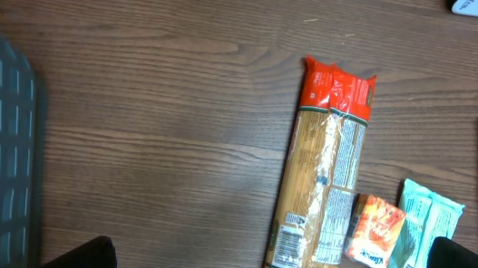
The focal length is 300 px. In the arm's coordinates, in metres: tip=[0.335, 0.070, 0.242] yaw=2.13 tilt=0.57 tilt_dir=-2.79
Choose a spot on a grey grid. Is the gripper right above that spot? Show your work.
Grey grid: pixel (2, 167)
Spot straight below the gripper: (236, 199)
Gap right in the picture ≈ -0.201 m
Gap up in the picture ≈ 0.031 m
Picture right, in the arm's axes = (cos(yaw), sin(yaw)) = (cos(2.13), sin(2.13)) = (-0.531, 0.848)
Picture up, in the arm's axes = (-sin(yaw), cos(yaw)) = (-0.848, -0.531)
Move = gap right * picture right + gap up * picture up = -0.201 * (-0.531, 0.848) + 0.031 * (-0.848, -0.531) = (0.080, -0.187) m
Target = tip + move = (0.335, 0.070) + (0.080, -0.187) = (0.415, -0.117) m
Distance to move = sqrt(0.080^2 + (-0.187)^2) = 0.203 m
Lined up (within 0.02 m)? 0.203 >= 0.02, so no
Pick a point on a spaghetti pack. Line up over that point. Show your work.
Spaghetti pack: pixel (325, 185)
Spot straight below the gripper: (236, 199)
Gap right in the picture ≈ 0.093 m
Gap up in the picture ≈ 0.018 m
Picture right, in the arm's axes = (cos(yaw), sin(yaw)) = (cos(2.13), sin(2.13)) = (-0.531, 0.848)
Picture up, in the arm's axes = (-sin(yaw), cos(yaw)) = (-0.848, -0.531)
Move = gap right * picture right + gap up * picture up = 0.093 * (-0.531, 0.848) + 0.018 * (-0.848, -0.531) = (-0.065, 0.069) m
Target = tip + move = (0.335, 0.070) + (-0.065, 0.069) = (0.270, 0.139) m
Distance to move = sqrt((-0.065)^2 + 0.069^2) = 0.095 m
Already lined up (within 0.02 m)? 0.095 >= 0.02, so no
